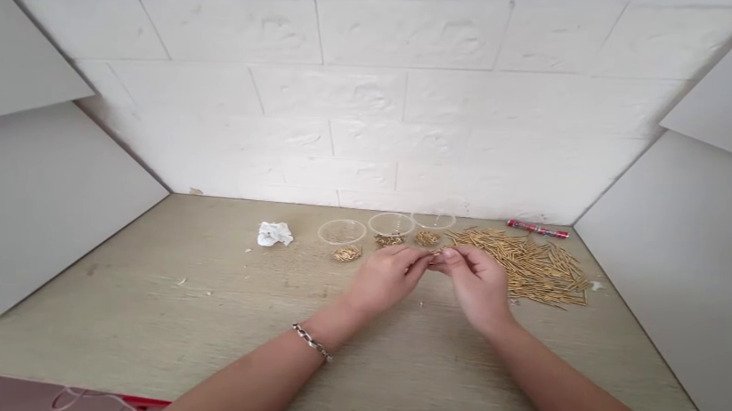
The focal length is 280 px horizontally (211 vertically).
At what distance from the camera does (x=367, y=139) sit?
0.447m

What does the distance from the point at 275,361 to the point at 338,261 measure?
0.203 metres

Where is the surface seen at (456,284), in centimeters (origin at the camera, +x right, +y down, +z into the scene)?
(9.2, 10.6, 27.2)

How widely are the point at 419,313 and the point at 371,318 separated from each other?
8.7 centimetres

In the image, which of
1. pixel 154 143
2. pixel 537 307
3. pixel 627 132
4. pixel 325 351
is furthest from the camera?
pixel 154 143

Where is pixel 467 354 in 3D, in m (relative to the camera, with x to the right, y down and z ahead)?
(0.112, 0.216, 0.280)

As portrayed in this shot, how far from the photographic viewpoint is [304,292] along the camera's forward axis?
362 millimetres

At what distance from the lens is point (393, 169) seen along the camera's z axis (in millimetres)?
482

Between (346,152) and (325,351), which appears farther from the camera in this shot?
(346,152)

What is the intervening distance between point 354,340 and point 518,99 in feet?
1.400

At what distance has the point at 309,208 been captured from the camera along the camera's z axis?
555 mm

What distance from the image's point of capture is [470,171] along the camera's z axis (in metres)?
0.459

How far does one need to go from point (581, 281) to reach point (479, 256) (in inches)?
8.73

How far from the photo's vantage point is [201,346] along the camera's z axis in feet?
0.978

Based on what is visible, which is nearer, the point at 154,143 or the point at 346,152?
the point at 346,152

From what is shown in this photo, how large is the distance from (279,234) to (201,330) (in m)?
0.197

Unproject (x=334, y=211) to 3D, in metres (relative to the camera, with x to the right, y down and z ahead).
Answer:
(-0.060, 0.017, 0.546)

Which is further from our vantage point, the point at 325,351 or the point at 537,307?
the point at 537,307

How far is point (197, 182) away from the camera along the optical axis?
0.586m

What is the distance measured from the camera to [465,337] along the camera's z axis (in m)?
0.299

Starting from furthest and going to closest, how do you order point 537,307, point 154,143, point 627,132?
point 154,143 → point 627,132 → point 537,307

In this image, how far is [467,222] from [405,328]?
11.50 inches

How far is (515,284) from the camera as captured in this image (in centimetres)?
37.0
